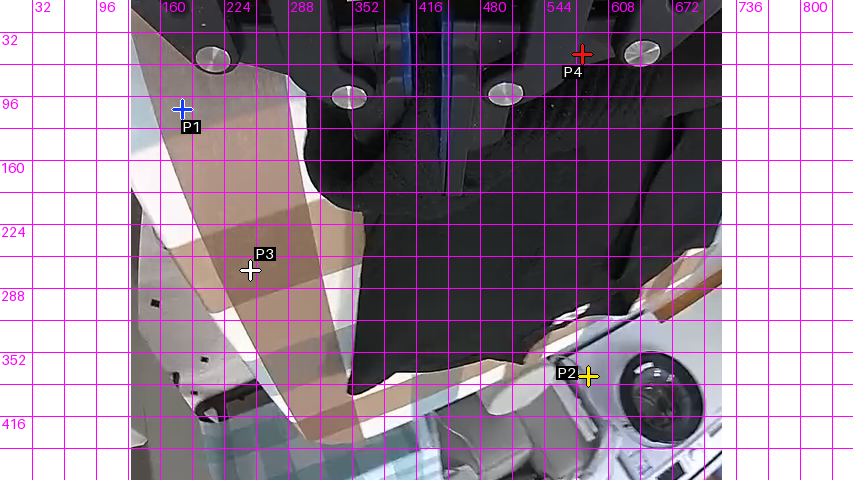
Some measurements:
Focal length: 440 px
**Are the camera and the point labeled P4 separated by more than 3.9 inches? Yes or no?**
no

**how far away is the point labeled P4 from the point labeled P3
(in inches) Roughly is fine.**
Roughly 9 inches.

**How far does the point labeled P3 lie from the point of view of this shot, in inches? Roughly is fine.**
I'd say 10 inches.

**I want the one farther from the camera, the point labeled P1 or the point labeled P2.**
The farther one is the point labeled P2.

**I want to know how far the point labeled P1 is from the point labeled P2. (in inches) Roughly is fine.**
Close to 83 inches.

